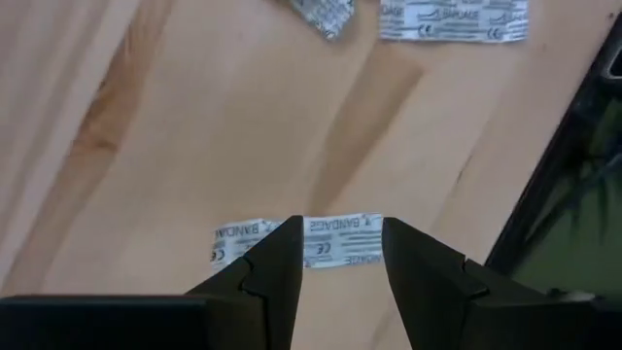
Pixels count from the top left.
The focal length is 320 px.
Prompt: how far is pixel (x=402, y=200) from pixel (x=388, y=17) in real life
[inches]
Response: 3.7 inches

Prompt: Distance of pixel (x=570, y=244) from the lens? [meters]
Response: 0.214 meters

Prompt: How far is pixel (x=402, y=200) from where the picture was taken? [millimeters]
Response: 175 millimeters

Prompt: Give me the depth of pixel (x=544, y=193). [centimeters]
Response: 20.3 centimeters

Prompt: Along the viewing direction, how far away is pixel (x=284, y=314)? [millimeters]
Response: 75 millimeters

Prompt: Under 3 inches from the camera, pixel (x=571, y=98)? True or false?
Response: False

